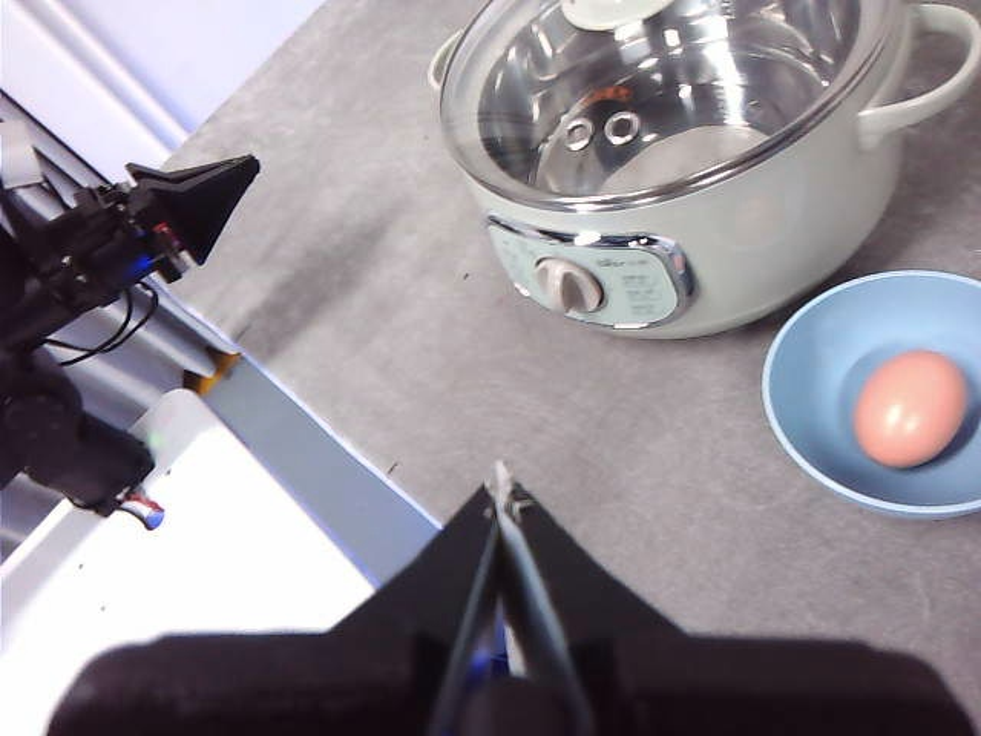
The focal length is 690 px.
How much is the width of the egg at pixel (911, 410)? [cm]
about 5.8 centimetres
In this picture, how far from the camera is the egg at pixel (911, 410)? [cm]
about 31.8 centimetres
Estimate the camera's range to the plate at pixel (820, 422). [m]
about 0.353 metres
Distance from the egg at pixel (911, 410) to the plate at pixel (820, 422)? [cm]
about 4.4 centimetres
